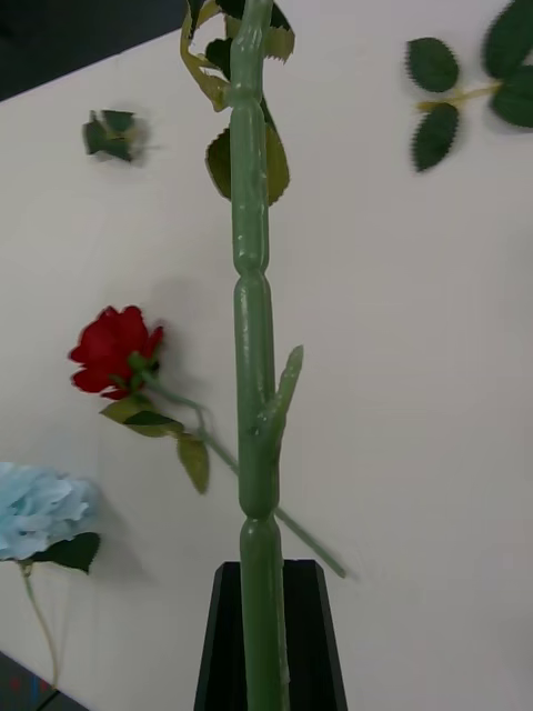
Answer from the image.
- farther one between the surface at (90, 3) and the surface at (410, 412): the surface at (90, 3)
